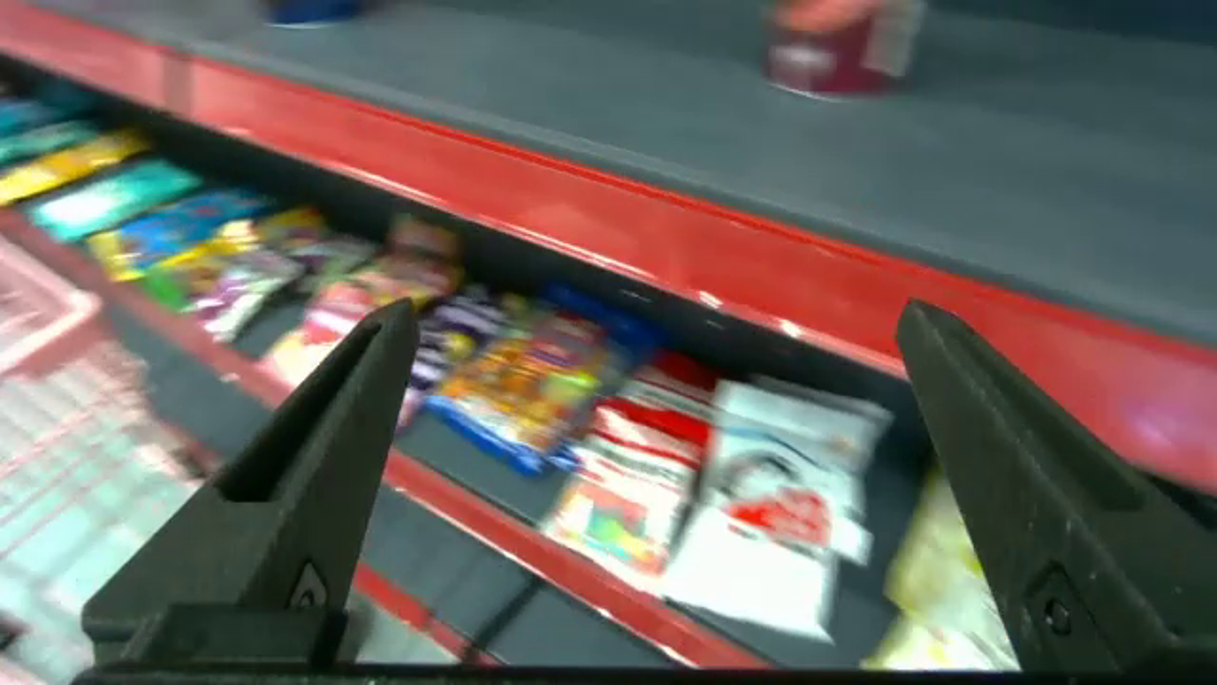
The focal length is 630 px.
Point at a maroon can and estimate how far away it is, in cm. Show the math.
Location: (843, 39)
Edges: (771, 48), (911, 48)
Size in the image = 911 − 771 = 140 px
Real size ≈ 7.0 cm
Depth = focal length × real size / size in the image = 630 × 7.0 / 140 = 31.5 cm
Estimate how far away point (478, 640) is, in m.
0.94
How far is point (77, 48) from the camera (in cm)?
48.5
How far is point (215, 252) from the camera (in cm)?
95.0
